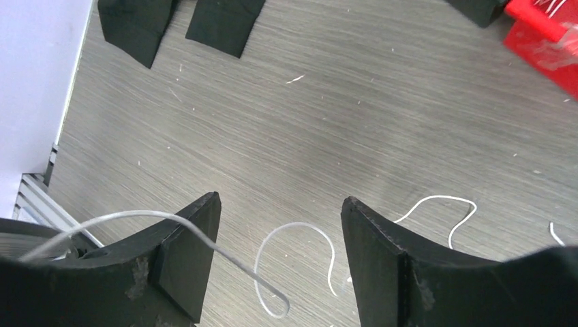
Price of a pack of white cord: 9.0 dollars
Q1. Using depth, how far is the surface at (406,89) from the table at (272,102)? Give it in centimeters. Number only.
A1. 15.6

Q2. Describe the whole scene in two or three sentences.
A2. The camera looks down at a greyish wood-grain surface, with two black gripper fingers at the bottom edge. Thin white cords or strips curve across the lower part of the view, and small light scraps are scattered about. Black pieces lie near the top left, and a red object sits in the top right corner.

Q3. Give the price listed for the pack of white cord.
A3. The pack of white cord is listed at 9.0 dollars.

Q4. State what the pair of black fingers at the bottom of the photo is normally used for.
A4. They are normally used for gripping and picking up objects.

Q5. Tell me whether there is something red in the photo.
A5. Yes, there is a red object in the top right corner.

